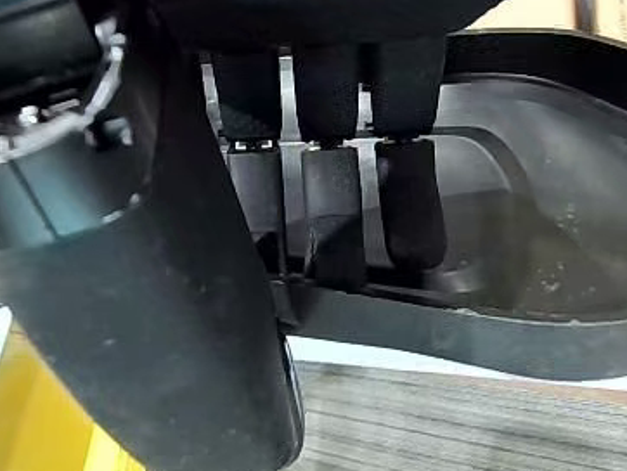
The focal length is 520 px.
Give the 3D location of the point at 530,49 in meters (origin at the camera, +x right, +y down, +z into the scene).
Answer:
(0.086, -0.075, 0.216)

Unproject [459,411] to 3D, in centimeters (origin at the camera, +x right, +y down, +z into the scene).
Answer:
(20.4, 24.6, 75.1)

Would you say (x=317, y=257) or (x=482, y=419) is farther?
(x=482, y=419)

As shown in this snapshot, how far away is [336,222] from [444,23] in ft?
0.173

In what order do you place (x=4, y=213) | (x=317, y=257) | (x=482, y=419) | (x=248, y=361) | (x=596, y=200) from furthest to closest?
(x=482, y=419) > (x=596, y=200) > (x=317, y=257) > (x=248, y=361) > (x=4, y=213)

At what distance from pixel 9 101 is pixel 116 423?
4.5 cm

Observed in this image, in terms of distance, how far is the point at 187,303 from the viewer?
62 millimetres

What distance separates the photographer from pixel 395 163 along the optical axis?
4.87 inches

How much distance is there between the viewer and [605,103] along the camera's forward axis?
8.01 inches

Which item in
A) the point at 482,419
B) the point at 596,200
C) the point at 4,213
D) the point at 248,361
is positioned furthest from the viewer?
the point at 482,419

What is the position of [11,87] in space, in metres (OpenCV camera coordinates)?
(-0.033, -0.016, 0.055)

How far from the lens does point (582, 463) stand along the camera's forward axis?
26.10 inches

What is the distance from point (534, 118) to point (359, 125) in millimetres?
97

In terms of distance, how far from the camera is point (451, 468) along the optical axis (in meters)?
0.733

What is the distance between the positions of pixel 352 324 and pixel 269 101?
54mm

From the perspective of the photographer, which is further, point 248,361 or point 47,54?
point 248,361

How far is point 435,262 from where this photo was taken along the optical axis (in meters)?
0.128

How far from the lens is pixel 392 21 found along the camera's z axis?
0.070 metres

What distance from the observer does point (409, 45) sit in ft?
0.342

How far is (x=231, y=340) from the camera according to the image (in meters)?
0.070

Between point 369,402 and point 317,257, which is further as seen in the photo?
point 369,402

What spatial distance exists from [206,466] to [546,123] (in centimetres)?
17.0
